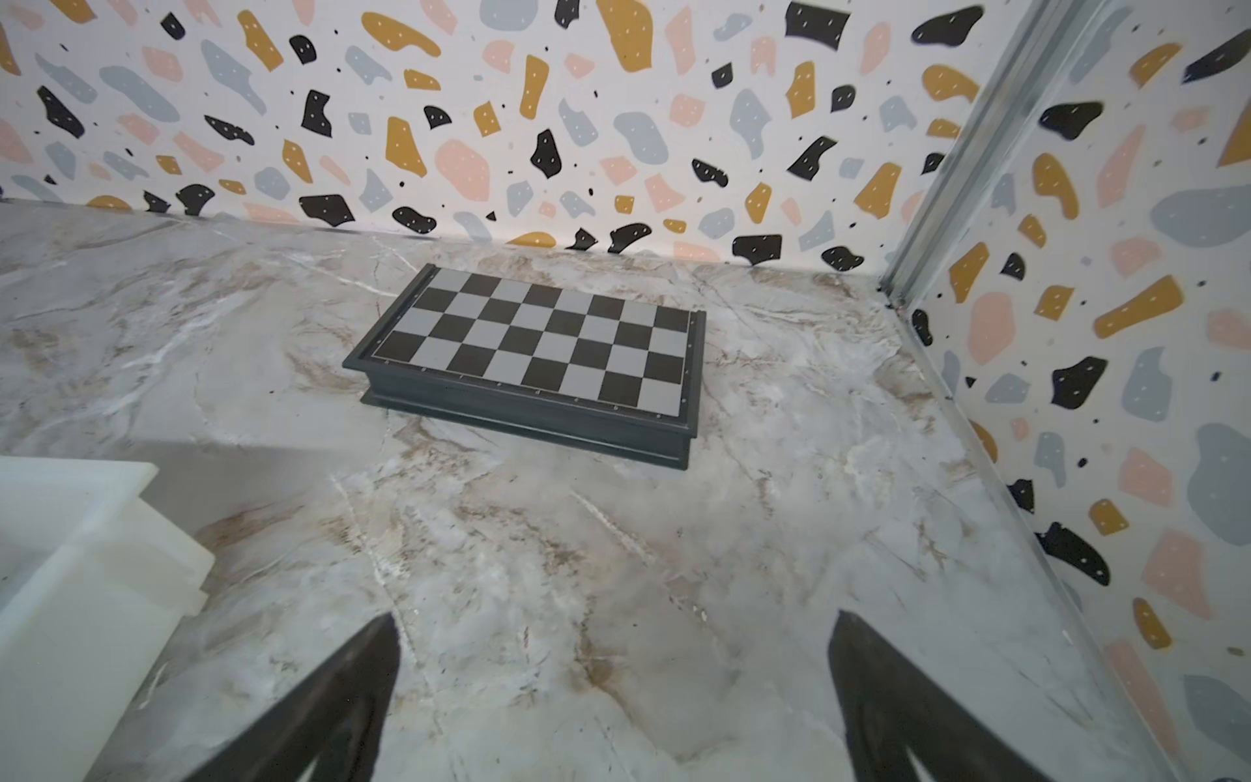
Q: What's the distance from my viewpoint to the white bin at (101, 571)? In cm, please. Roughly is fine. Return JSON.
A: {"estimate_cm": 18}
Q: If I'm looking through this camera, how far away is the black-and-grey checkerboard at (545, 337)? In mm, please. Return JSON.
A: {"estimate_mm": 332}
